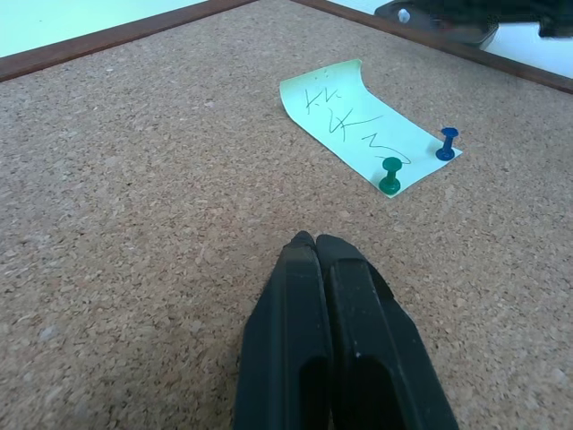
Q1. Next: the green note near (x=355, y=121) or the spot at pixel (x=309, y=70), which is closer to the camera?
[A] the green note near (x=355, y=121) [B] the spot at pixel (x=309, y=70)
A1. [A]

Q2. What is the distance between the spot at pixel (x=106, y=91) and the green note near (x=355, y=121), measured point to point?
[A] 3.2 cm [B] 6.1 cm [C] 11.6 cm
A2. [C]

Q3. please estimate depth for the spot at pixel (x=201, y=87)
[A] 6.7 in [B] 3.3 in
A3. [A]

